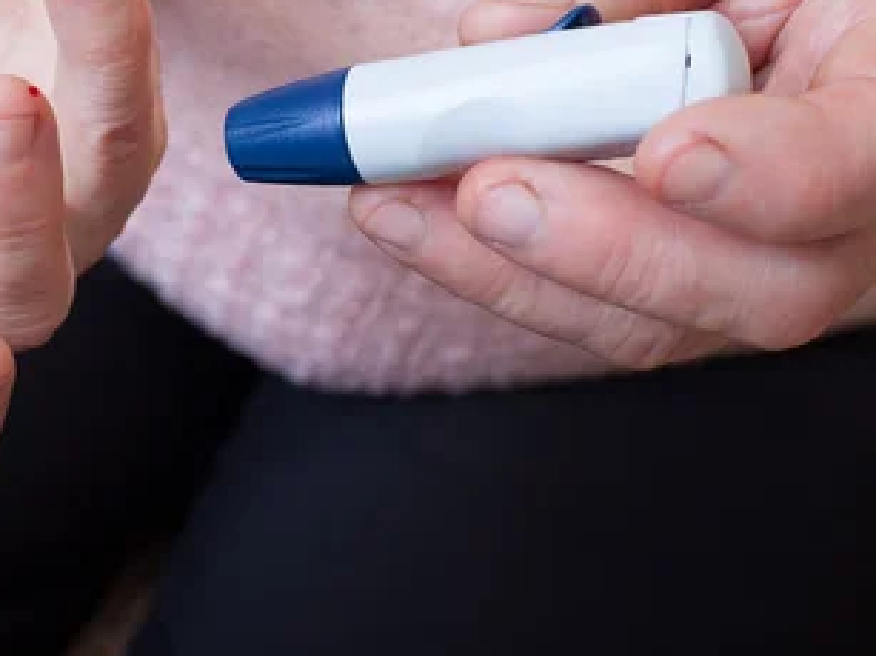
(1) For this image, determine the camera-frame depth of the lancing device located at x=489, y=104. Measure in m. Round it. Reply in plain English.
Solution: From where the picture was taken, the lancing device located at x=489, y=104 is about 0.44 meters away.
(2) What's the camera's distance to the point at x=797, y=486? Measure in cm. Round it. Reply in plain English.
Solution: Seen from the camera, the point at x=797, y=486 lies at a depth of 59 centimeters.
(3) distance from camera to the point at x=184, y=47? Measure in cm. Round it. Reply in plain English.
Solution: Relative to the camera, the point at x=184, y=47 sits at a depth of 61 centimeters.
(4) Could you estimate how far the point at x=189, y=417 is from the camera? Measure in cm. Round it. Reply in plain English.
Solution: The point at x=189, y=417 has a depth from the camera of 64 centimeters.
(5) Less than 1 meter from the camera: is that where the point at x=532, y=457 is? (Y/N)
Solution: Y
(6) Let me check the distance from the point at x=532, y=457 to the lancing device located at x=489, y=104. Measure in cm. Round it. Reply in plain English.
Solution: Measured in 3D, the distance from the point at x=532, y=457 to the lancing device located at x=489, y=104 is 18 centimeters.
